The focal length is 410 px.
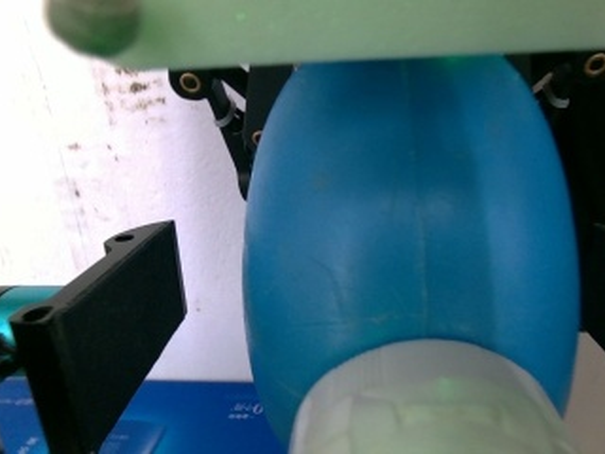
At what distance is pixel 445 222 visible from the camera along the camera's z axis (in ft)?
0.207

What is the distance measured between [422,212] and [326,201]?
16 millimetres

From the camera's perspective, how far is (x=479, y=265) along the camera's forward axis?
63mm

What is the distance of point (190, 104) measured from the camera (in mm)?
267

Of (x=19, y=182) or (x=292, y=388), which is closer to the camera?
(x=292, y=388)

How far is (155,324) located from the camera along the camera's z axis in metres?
0.091

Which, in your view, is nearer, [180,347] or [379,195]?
[379,195]

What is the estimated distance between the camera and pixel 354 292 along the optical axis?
0.065 meters

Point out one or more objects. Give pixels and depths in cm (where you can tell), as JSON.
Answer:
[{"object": "white cap", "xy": [432, 413]}, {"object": "bottle", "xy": [413, 235], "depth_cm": 6.4}]

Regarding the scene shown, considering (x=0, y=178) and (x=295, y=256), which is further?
(x=0, y=178)

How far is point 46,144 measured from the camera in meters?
0.285

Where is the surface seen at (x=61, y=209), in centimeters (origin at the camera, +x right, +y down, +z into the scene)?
(-16.5, -1.2, 29.7)

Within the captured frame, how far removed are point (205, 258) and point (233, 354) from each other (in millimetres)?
81

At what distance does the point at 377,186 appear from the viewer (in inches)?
2.57

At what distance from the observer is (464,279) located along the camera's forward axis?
0.063 m

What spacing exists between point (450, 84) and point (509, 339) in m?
0.043

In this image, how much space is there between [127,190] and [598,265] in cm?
27.6

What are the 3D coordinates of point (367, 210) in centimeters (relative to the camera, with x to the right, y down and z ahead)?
(1.1, -0.3, 6.5)
